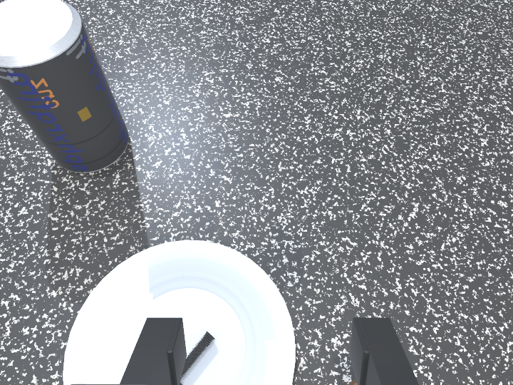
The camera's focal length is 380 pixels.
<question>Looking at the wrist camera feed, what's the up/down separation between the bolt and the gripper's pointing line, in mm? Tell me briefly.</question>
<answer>A correction of 98mm down.</answer>
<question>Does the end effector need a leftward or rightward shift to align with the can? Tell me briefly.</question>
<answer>Confirmed: left.</answer>
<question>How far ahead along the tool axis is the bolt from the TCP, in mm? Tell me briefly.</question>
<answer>Approx. 89mm.</answer>
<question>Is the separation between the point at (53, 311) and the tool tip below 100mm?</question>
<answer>No</answer>
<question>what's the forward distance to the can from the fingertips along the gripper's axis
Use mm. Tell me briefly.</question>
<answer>Roughly 151mm ahead of the tips.</answer>
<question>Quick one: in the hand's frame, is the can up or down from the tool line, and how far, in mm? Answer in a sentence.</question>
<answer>I'd say 61mm up.</answer>
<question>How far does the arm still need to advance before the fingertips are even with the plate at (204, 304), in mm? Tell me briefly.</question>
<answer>Around 121mm to go.</answer>
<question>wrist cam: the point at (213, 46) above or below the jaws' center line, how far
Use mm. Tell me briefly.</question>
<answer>About 78mm up.</answer>
